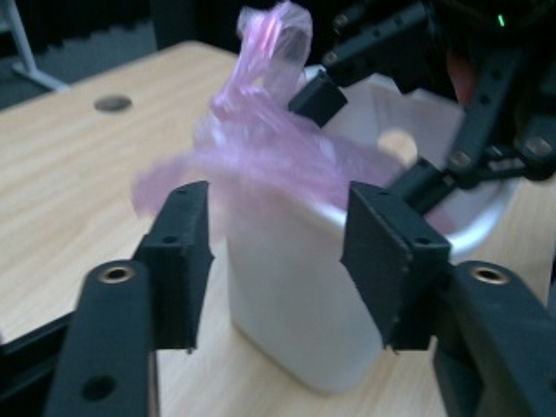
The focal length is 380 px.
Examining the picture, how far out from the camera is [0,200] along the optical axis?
0.330 meters

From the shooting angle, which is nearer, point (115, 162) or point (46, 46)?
point (115, 162)

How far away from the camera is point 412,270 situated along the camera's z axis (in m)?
0.076

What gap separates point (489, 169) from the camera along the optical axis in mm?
143

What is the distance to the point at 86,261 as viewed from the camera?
293mm

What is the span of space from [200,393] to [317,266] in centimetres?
12.6

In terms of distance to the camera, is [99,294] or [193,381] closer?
[99,294]

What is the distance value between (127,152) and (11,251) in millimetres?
162

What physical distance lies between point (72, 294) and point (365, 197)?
25.6 cm

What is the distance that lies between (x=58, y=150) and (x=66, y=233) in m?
0.135

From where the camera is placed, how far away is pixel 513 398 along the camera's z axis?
51mm

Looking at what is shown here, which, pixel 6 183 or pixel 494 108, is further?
pixel 6 183

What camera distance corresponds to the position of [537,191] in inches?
17.33

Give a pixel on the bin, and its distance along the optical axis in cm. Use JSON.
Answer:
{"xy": [297, 304], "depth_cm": 19.9}

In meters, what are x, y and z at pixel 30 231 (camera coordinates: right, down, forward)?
(-0.214, 0.020, 0.307)

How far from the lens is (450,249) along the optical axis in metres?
0.076

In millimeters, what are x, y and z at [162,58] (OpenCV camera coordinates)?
(-193, -251, 612)

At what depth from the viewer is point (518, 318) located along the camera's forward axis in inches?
2.45
